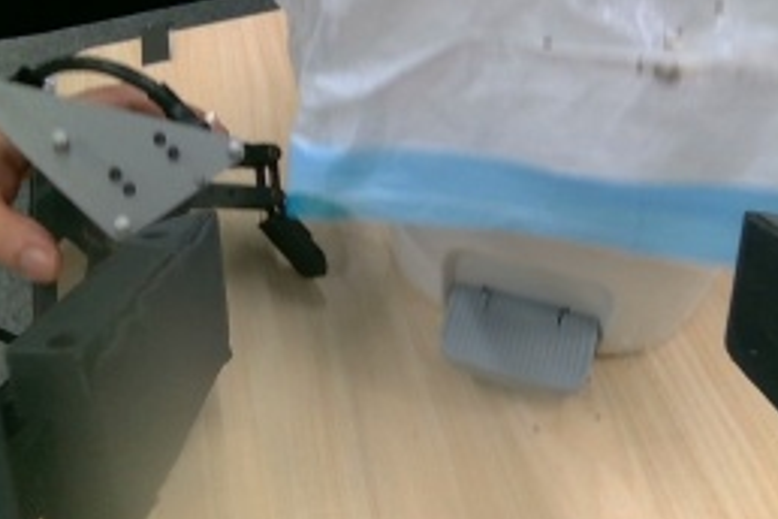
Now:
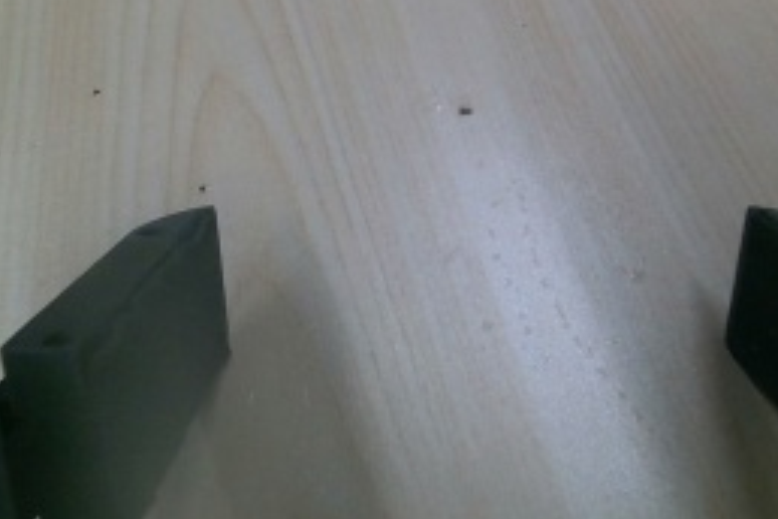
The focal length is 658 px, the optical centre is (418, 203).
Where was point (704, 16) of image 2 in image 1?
out of view
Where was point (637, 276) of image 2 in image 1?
out of view
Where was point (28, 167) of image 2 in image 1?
out of view
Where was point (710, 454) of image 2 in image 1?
out of view
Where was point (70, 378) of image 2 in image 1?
on the gripper
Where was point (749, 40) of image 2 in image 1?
out of view
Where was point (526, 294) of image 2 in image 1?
out of view
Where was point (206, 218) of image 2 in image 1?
on the gripper
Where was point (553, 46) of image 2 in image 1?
out of view
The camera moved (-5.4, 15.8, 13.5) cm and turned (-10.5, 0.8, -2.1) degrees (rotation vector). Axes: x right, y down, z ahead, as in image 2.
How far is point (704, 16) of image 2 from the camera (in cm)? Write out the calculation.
Same point in image 1: out of view, so can't triangulate
Estimated depth ≈ 13.6 cm
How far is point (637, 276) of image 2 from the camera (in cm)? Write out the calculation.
Same point in image 1: out of view, so can't triangulate
Estimated depth ≈ 10.8 cm
